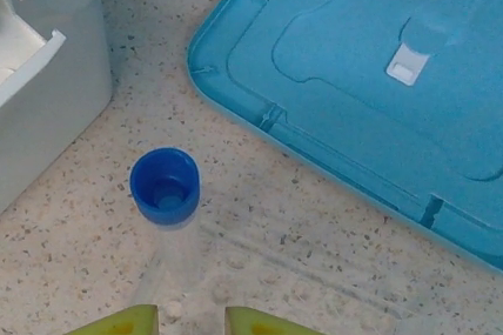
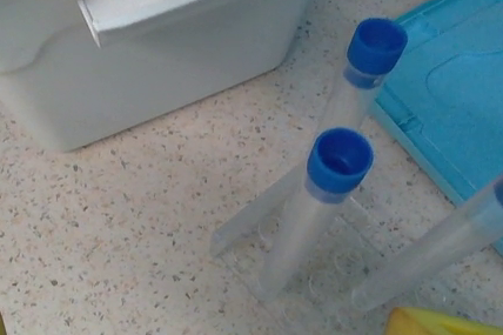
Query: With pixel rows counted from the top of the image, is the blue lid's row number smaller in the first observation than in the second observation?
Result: no
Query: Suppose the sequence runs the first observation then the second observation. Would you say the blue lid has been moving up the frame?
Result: yes
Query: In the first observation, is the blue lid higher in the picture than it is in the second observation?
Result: no
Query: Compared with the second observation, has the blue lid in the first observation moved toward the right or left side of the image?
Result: left
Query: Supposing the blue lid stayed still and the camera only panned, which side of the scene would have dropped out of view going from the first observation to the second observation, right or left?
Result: right
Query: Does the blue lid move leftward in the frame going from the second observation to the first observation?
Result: yes
